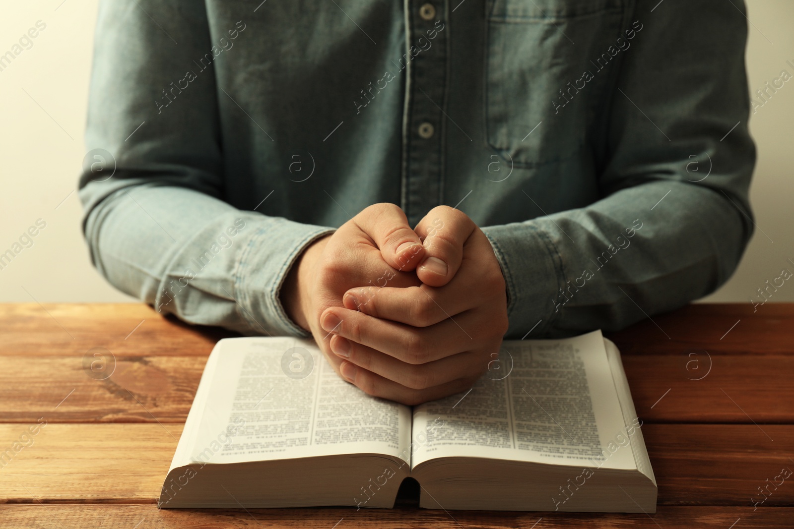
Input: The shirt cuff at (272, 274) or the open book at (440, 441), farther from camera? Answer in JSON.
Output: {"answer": "shirt cuff"}
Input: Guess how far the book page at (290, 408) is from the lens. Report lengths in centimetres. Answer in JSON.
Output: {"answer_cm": 43.4}
